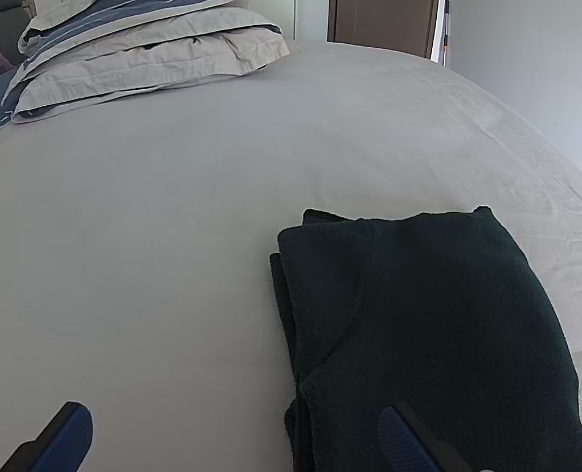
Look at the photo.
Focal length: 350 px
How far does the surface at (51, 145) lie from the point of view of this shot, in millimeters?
524 millimeters or so.
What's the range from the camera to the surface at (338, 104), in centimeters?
About 66.9 centimeters.
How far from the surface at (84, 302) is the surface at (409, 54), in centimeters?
They're about 162.7 centimeters apart.
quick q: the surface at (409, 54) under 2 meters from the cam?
yes
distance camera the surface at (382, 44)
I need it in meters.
Depth: 2.602 meters.
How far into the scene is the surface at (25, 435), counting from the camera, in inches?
I'd say 6.2 inches.
